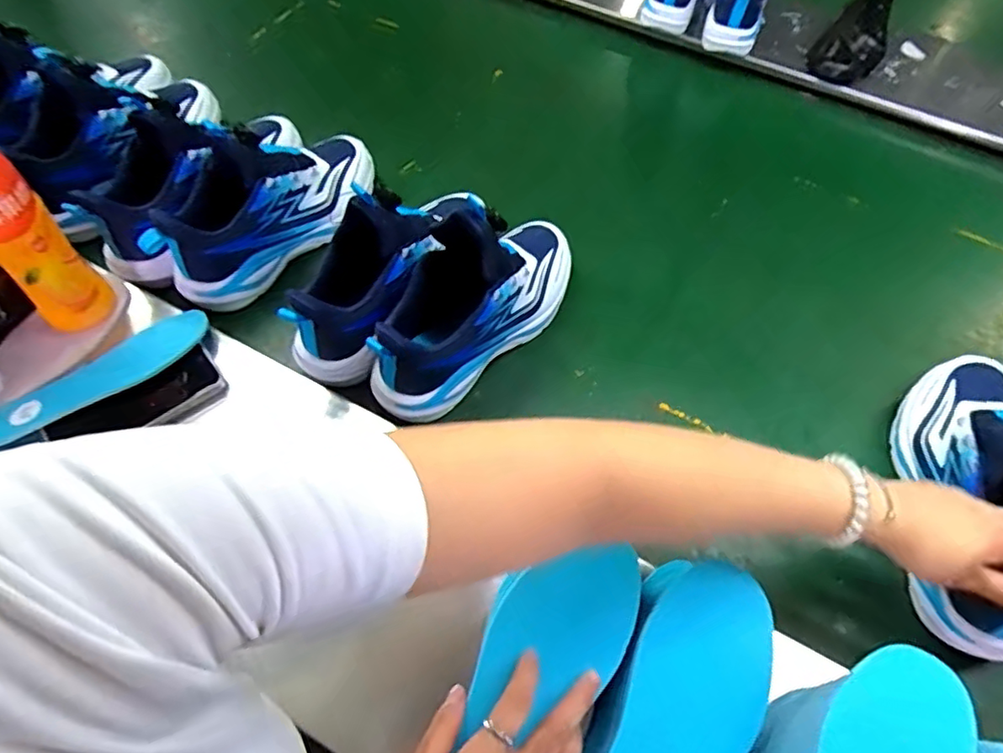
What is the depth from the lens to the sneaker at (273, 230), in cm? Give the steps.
Edge pixels: (174, 286), (360, 139)
Physical span parallel to the image plane ≈ 26.5 cm
Span in pixels = sqrt((360 - 174)^2 + (286 - 139)^2) = 237 px
Focal length ≈ 590 px
Distance from the camera = focal length * physical span / span in pixels = 590 * 26.5 / 237 = 66.0 cm
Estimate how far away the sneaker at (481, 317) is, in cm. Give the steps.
Edge pixels: (529, 221), (410, 423)
Physical span parallel to the image plane ≈ 22.8 cm
Span in pixels = sqrt((529 - 410)^2 + (423 - 221)^2) = 234 px
Distance from the camera = focal length * physical span / span in pixels = 590 * 22.8 / 234 = 57.5 cm
